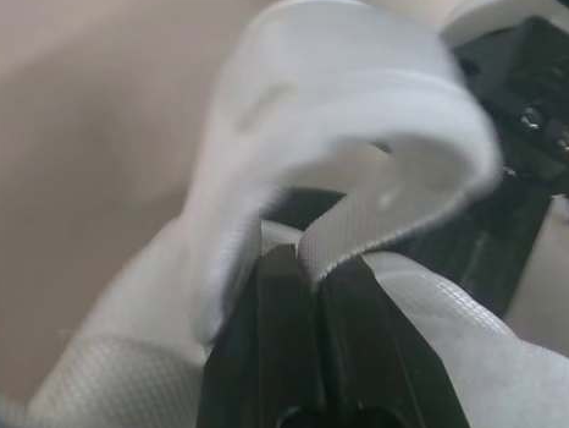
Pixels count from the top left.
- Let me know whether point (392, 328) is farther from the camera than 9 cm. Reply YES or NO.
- NO
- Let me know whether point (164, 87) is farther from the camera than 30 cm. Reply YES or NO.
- NO
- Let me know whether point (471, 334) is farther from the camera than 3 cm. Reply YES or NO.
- YES
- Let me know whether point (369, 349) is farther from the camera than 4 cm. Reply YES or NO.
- YES
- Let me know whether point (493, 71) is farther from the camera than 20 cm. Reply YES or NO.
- NO
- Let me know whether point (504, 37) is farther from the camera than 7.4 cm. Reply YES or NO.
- YES
